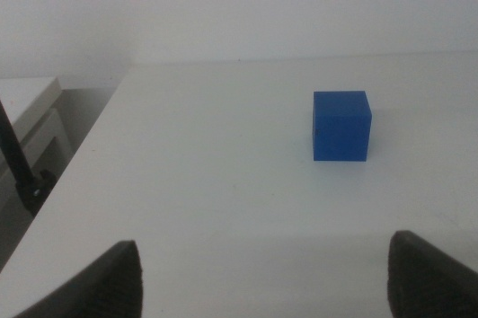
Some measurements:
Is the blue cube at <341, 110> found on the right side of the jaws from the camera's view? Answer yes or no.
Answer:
Yes
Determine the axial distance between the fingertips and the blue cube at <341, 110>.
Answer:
Roughly 24.8 centimetres
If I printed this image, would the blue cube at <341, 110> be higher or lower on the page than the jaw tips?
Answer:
Higher
